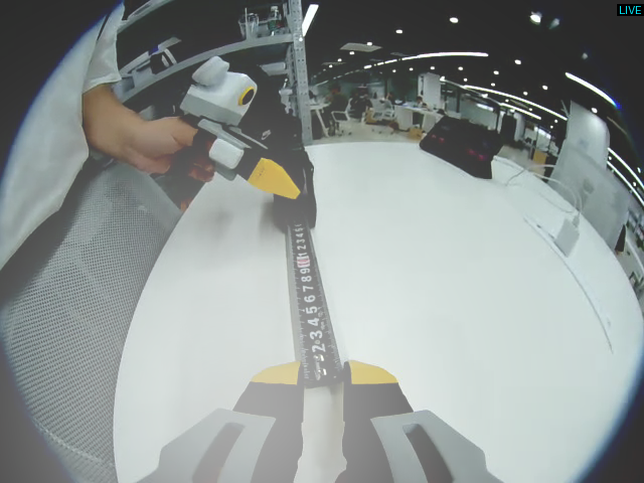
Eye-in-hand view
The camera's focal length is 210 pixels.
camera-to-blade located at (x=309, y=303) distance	14.8 cm
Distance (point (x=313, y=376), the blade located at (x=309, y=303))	5.5 cm
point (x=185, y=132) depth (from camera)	15.7 cm
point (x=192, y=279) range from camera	19.0 cm
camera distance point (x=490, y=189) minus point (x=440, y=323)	18.1 cm
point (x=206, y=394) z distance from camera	10.5 cm
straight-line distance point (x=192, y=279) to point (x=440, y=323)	23.1 cm
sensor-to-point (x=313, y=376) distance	10.3 cm
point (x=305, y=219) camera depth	22.5 cm
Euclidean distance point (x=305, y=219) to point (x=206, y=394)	18.8 cm
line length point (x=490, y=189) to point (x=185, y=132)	50.0 cm
